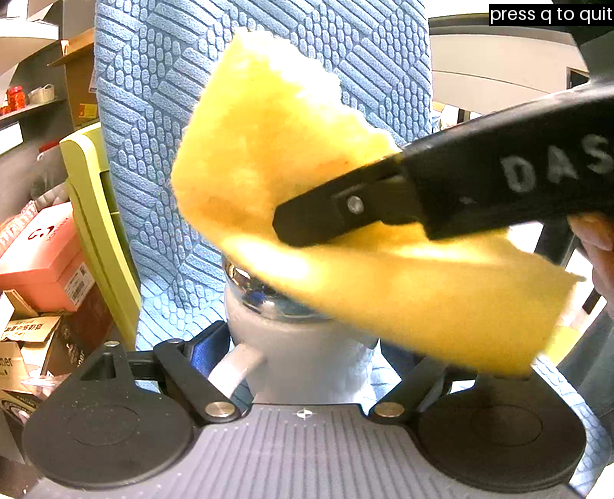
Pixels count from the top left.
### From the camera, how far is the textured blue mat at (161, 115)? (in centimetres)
20.7

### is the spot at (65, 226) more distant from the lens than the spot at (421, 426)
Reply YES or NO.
YES

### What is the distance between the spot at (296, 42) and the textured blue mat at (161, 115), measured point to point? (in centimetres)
13.9

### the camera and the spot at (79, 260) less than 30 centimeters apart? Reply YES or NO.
NO

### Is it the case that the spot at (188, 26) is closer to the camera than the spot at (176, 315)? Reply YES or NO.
YES

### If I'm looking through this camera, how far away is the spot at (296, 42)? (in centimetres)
21.1

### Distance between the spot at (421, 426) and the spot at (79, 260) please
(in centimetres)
63.6

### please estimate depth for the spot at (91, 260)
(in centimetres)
39.2

